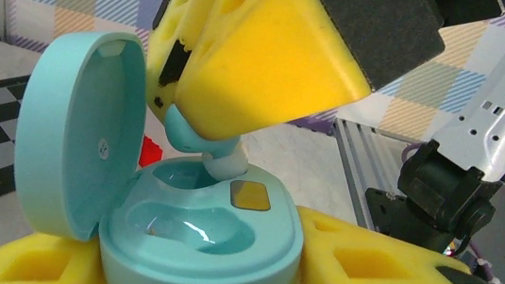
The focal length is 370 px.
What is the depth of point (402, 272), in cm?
6.1
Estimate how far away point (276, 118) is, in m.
0.080
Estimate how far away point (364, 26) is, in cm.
7.7
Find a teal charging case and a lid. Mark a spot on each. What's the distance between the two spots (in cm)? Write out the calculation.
Teal charging case: at (191, 263), depth: about 5.5 cm
Lid: at (79, 131), depth: about 6.2 cm
Offset in the image plane: about 2.7 cm
Depth offset = 6.2 - 5.5 = 0.7 cm
Distance = sqrt(offset in the image plane^2 + depth offset^2) = sqrt(2.7^2 + 0.7^2) = 2.8 cm
